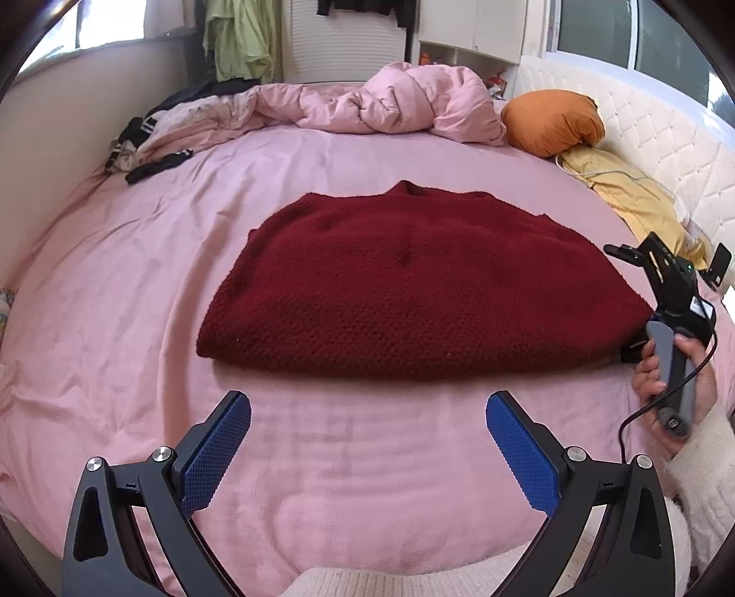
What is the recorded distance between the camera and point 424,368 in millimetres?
226

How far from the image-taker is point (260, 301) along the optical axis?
0.811ft

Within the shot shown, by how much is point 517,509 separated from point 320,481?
156mm

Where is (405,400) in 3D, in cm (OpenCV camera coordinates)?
(3.2, 7.3, 22.5)

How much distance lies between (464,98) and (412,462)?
2.859ft

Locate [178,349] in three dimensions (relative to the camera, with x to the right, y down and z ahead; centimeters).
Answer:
(-18.4, 3.7, 23.2)

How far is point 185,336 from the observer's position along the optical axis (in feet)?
0.807

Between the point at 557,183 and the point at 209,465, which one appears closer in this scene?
the point at 209,465

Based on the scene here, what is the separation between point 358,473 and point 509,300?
0.696ft

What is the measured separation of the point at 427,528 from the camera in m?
0.155

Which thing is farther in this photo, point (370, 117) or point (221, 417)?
point (370, 117)

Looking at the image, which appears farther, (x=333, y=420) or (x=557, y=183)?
(x=557, y=183)

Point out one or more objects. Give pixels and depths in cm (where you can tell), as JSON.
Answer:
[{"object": "white padded headboard", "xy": [666, 138]}, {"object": "dark red knitted sweater", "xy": [414, 285], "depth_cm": 26.9}, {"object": "pink bed sheet", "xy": [138, 276], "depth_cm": 30.8}, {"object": "crumpled pink duvet", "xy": [391, 101], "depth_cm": 65.1}, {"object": "orange pillow", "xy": [551, 122], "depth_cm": 57.4}]

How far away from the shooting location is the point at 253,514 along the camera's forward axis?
157 millimetres

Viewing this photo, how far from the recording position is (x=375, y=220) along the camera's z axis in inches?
13.60

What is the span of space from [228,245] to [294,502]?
325 millimetres

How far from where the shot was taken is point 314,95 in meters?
0.696

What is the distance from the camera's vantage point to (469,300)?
0.258m
